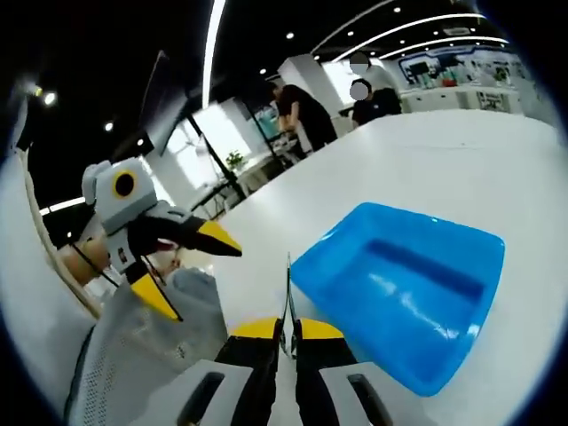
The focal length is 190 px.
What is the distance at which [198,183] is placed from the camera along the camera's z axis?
3.76 m

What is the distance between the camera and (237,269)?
1.140 feet

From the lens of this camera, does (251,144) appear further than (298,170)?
Yes

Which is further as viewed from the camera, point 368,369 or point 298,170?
point 298,170

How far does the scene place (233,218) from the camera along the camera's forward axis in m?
0.63

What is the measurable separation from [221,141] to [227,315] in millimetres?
4272

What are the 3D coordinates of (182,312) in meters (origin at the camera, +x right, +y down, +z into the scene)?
(-0.148, 0.122, 0.219)

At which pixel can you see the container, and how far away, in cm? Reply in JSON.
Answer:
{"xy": [417, 284], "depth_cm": 14.2}

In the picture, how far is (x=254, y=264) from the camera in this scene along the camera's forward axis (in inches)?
13.01

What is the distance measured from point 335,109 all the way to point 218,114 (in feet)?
8.46

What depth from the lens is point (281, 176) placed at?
30.52 inches

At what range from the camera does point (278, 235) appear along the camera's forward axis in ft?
1.22

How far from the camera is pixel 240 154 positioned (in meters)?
3.16

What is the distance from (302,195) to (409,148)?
324 mm

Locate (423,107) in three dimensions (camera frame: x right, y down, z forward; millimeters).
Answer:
(1739, -1513, 1527)

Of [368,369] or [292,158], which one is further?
[292,158]

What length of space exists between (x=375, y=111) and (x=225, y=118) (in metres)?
3.39

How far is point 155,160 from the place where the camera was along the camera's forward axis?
3.27 metres

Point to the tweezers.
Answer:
(288,284)
